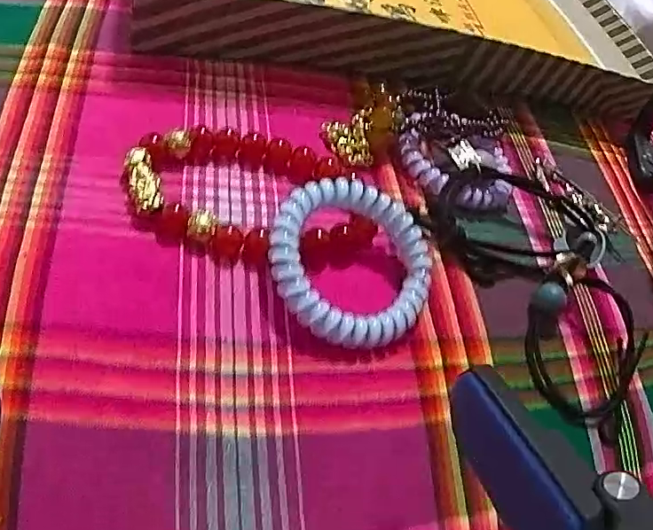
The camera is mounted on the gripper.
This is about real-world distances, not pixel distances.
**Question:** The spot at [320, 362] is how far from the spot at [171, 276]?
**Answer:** Around 5.0 cm.

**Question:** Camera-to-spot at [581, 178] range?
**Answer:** Around 25.2 cm.

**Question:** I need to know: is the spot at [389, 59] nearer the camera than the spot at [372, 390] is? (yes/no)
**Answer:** No.

